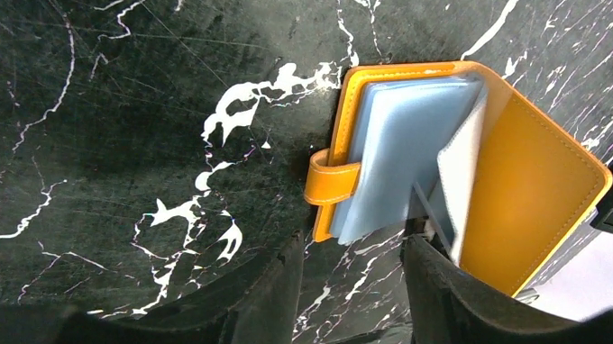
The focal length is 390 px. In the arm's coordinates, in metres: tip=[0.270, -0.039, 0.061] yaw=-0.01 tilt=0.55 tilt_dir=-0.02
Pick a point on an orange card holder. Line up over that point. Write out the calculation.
Orange card holder: at (532, 184)
Going straight down, the gripper lands at: (308, 178)
Offset right in the image ≈ 0.088 m
Offset up in the image ≈ -0.008 m
Image right, in the arm's axes = (cos(yaw), sin(yaw)) = (cos(-0.01), sin(-0.01)) = (1.000, -0.010)
Image up, in the arm's axes = (-sin(yaw), cos(yaw)) = (0.010, 1.000)
Move = offset right · image right + offset up · image up = 0.088 · (1.000, -0.010) + (-0.008) · (0.010, 1.000) = (0.088, -0.009) m
Goal = tip + move = (0.270, -0.039) + (0.088, -0.009) = (0.358, -0.048) m
Distance to move = √(0.088² + (-0.009)²) = 0.088 m
Lined up already (within 0.02 m)? 0.088 ≥ 0.02, so no
